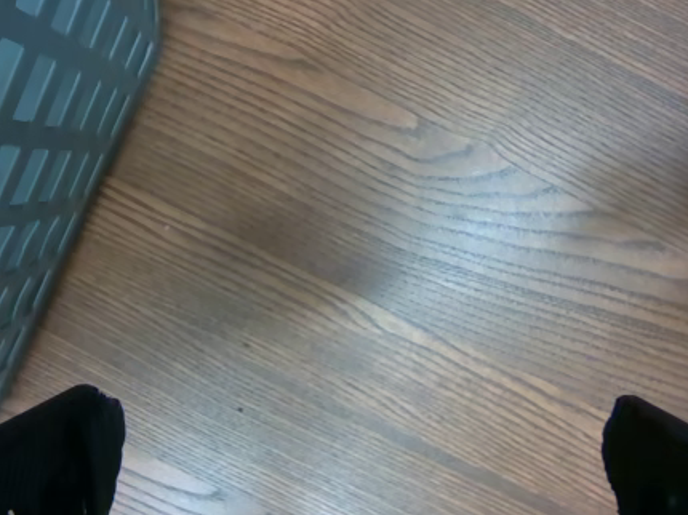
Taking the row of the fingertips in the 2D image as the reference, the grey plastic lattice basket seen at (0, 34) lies above it.
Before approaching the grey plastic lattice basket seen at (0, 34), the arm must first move 0.115 meters to the left and 0.057 meters up.
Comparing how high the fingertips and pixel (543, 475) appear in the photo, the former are higher.
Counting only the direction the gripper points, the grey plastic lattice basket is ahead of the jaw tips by 0.106 meters.
